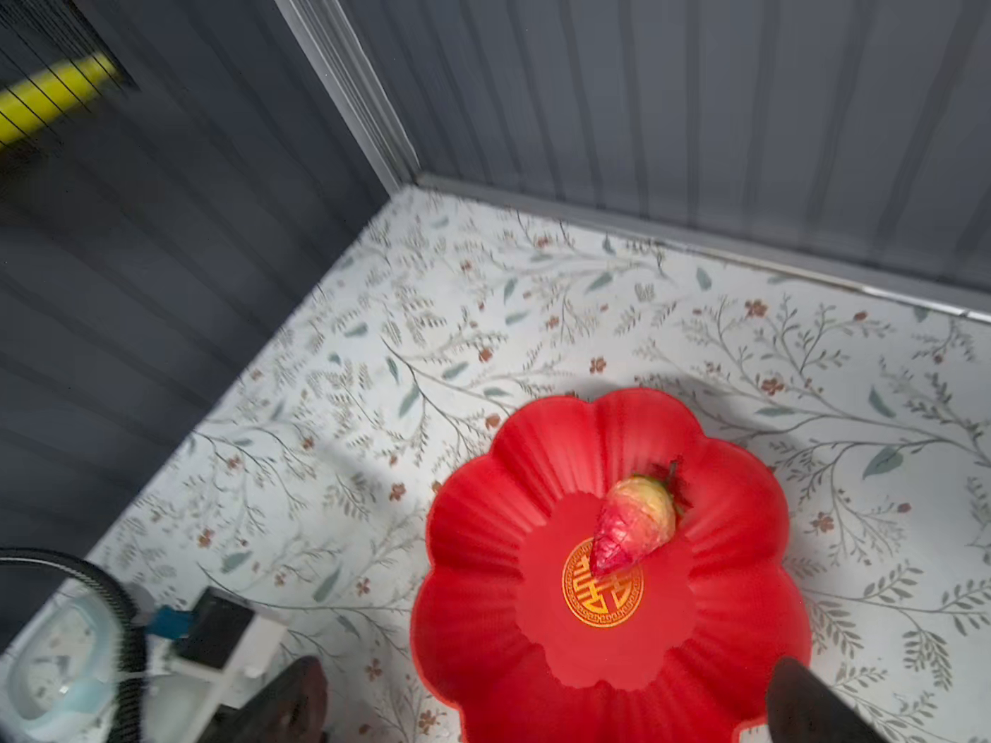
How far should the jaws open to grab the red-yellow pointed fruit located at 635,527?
roughly 5 cm
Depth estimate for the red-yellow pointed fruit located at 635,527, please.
31 cm or so.
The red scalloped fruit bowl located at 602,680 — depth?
About 32 cm.
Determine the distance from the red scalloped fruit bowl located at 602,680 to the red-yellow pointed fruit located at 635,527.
~10 cm
